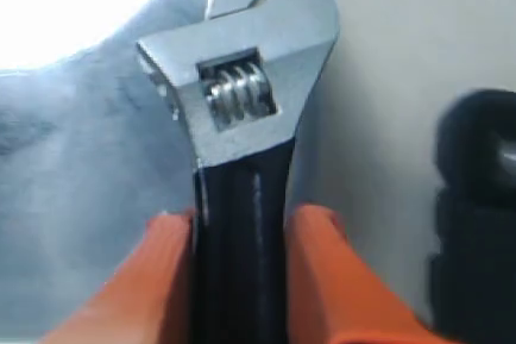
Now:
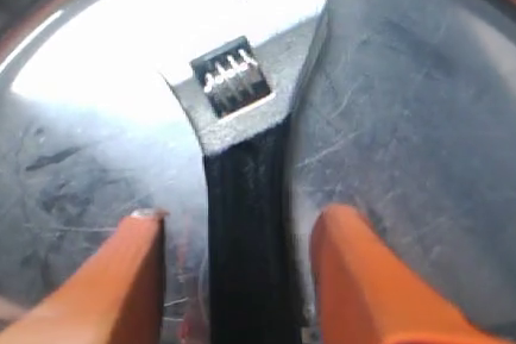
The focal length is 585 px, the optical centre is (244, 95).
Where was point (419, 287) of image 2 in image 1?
on the gripper
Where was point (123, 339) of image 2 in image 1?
on the gripper
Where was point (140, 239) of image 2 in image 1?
on the gripper
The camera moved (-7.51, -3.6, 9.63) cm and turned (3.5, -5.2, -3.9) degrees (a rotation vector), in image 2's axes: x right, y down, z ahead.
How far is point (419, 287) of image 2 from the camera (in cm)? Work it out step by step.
In image 1: it moves with the camera, so can't triangulate
Estimated depth ≈ 8.6 cm
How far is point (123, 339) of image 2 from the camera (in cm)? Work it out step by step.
In image 1: it moves with the camera, so can't triangulate
Estimated depth ≈ 8.3 cm
